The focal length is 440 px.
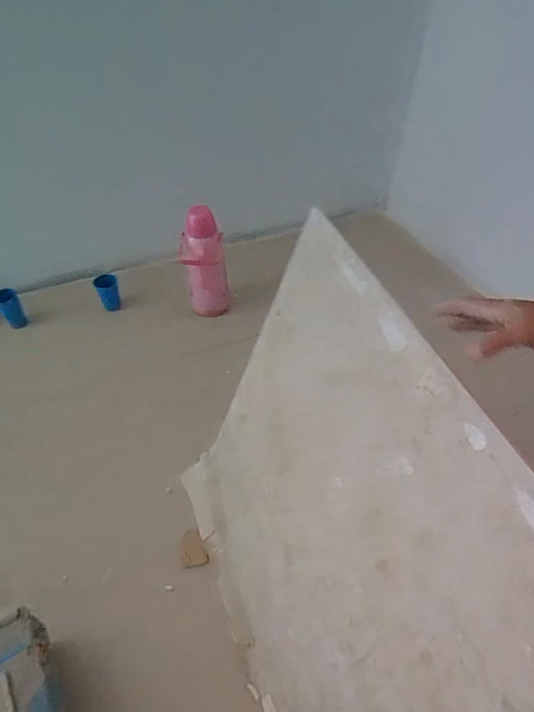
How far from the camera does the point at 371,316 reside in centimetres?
58.9

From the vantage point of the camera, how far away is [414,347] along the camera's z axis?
0.521 meters

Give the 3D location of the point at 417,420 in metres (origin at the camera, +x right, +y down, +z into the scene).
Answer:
(0.175, 0.075, 0.516)

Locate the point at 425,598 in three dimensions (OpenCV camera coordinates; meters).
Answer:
(0.183, 0.279, 0.511)

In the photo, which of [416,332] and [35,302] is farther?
[35,302]

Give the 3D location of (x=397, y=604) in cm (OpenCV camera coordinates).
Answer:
(16.2, 30.9, 55.3)

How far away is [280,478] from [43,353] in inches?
45.56

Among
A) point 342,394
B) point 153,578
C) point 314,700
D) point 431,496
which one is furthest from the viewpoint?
point 153,578

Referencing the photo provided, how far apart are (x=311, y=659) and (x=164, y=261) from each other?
148.6 centimetres

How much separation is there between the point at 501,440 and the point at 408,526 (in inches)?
6.71

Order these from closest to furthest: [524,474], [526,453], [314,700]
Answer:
[524,474] → [526,453] → [314,700]

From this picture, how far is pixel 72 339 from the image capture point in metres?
1.651

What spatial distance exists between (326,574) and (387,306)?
1.375 ft

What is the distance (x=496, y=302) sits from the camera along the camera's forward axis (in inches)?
17.76

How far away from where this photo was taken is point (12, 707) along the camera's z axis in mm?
747

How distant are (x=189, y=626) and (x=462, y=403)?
2.903ft

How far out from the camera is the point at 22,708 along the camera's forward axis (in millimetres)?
748

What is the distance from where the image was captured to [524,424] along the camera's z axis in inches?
21.47

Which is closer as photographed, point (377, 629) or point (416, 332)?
point (416, 332)

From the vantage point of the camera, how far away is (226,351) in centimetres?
150.3

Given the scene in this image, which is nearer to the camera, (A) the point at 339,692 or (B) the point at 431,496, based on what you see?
(B) the point at 431,496

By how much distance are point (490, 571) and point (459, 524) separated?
0.049 meters

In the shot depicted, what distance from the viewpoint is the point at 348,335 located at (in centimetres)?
63.9
